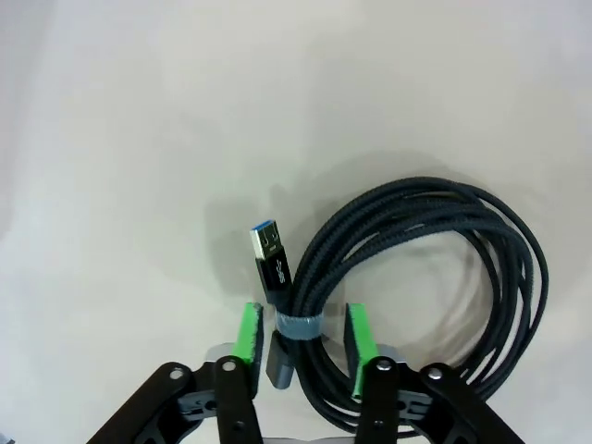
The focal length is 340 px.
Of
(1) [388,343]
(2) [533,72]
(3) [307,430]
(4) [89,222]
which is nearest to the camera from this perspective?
(2) [533,72]

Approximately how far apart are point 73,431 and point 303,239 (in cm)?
29.8

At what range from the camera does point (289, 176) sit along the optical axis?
0.470 ft

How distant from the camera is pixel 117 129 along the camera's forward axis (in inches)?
5.35

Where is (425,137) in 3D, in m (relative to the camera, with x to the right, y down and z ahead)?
(0.056, -0.042, 0.136)

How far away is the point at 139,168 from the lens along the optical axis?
0.14 m

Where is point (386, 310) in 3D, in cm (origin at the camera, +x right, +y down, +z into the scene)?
(4.5, 4.0, 16.6)

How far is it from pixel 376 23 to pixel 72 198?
0.557 ft

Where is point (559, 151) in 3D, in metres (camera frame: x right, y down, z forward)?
(0.137, -0.043, 0.134)

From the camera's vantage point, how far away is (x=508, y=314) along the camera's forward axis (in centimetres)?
15.2

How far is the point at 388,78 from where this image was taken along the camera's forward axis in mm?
127

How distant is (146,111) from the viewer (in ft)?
0.44

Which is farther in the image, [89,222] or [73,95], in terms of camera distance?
[89,222]

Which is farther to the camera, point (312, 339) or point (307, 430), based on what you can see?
point (307, 430)

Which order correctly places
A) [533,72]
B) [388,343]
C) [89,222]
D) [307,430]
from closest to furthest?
1. [533,72]
2. [89,222]
3. [388,343]
4. [307,430]

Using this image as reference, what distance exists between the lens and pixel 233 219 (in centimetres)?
15.1

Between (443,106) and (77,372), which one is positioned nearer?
(443,106)

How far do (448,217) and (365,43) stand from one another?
3.22 inches

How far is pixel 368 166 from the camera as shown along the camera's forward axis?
0.14 meters

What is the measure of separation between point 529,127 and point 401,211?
0.08 metres

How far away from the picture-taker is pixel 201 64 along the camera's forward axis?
0.13m

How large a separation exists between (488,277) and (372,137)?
0.10 metres

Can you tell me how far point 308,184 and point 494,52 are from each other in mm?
110
